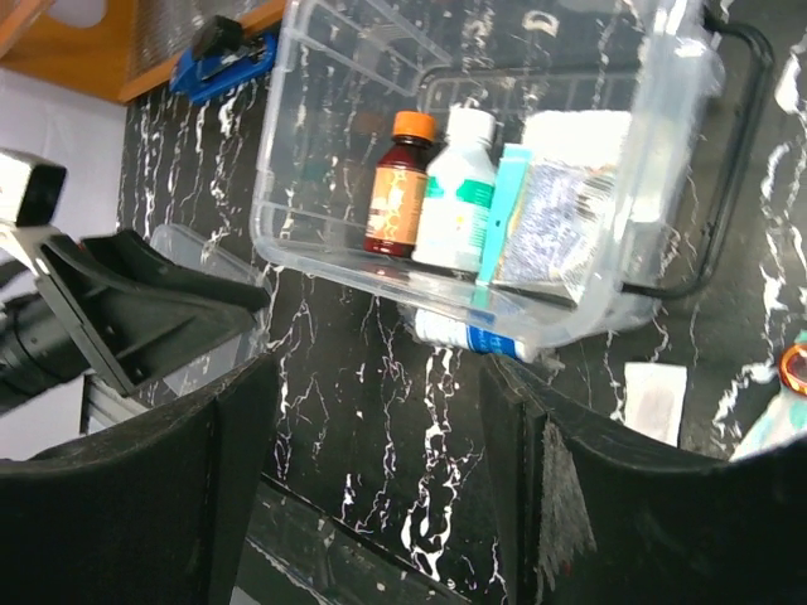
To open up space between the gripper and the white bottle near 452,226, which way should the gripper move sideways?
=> left
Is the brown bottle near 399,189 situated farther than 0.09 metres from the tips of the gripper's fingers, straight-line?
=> Yep.
